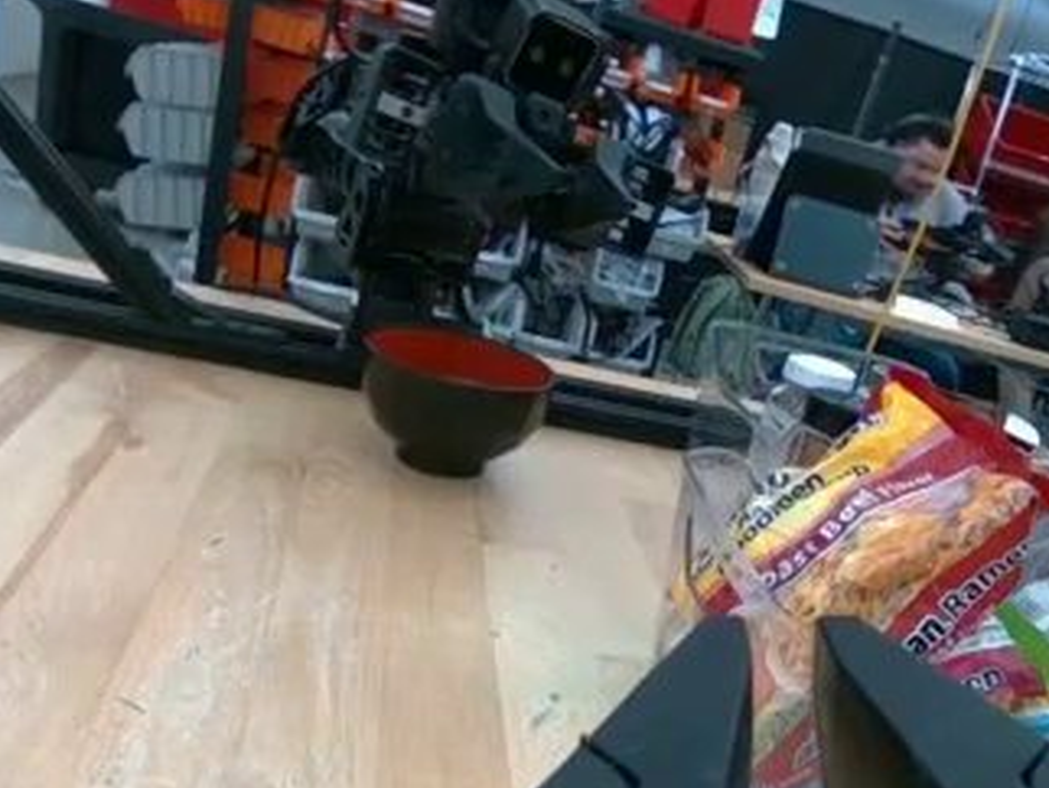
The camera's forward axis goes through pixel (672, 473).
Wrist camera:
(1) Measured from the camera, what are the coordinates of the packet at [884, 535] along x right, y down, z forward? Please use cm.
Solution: 6.8, 2.0, 34.6
